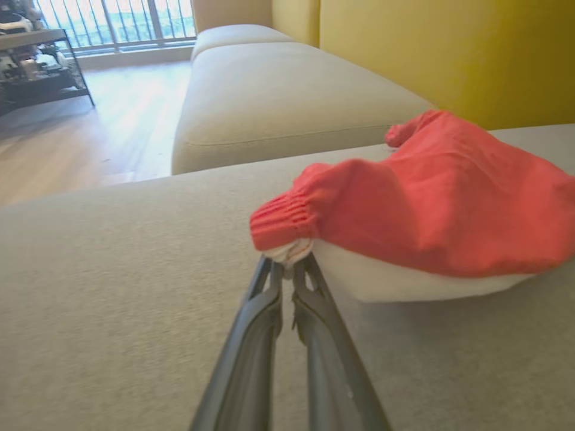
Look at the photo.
can see the garment - yes
depth order the spot at pixel <227, 94> vs the yellow backrest at <472, 54> - farther - the spot at pixel <227, 94>
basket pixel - not in frame
lens-to-spot at pixel <566, 154> distance - 13.3 inches
